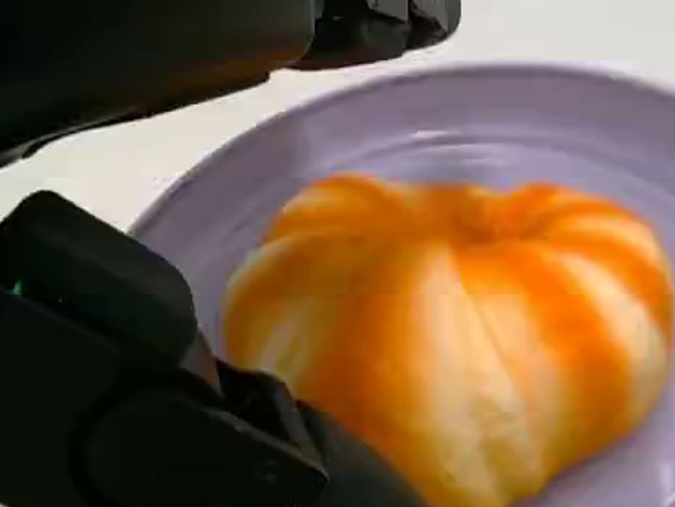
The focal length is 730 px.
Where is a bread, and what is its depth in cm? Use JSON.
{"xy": [461, 335], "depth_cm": 13.7}
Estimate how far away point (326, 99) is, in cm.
23.2
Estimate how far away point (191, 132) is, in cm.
28.1
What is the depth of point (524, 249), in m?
0.151
